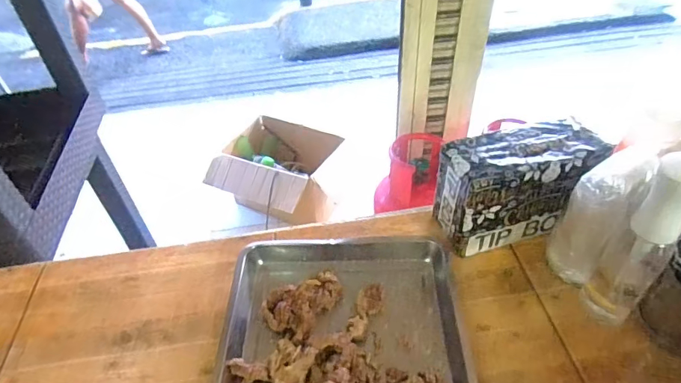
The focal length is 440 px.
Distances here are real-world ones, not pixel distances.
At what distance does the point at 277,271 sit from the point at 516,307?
0.384 m

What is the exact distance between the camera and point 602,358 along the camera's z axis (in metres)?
0.606

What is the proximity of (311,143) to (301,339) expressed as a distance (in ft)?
4.853

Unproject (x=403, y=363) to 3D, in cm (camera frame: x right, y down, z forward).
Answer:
(8.9, 24.2, 61.1)

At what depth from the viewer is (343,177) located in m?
1.879

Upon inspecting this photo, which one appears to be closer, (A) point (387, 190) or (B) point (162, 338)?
(B) point (162, 338)

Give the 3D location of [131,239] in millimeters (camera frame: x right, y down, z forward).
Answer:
(-732, 169, 1524)

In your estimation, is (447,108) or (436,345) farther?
(447,108)

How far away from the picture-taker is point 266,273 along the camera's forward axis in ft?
2.368

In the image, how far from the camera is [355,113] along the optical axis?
6.649 feet

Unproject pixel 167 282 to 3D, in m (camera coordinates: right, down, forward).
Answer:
(-0.287, 0.150, 0.721)

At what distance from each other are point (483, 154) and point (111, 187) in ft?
3.894

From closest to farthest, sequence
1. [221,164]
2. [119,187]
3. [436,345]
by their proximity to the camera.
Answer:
[436,345] < [119,187] < [221,164]

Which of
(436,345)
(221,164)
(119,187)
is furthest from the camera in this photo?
(221,164)

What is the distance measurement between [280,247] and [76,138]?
2.247ft

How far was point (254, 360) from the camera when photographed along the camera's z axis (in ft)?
2.011

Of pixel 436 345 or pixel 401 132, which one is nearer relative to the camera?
pixel 436 345

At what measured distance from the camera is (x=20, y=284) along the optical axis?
73.3cm

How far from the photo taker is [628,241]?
0.569 metres

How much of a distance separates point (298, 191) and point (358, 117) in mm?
536

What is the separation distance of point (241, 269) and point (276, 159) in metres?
1.387

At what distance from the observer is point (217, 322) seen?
671 mm

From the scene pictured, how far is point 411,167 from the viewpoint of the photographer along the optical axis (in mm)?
1355
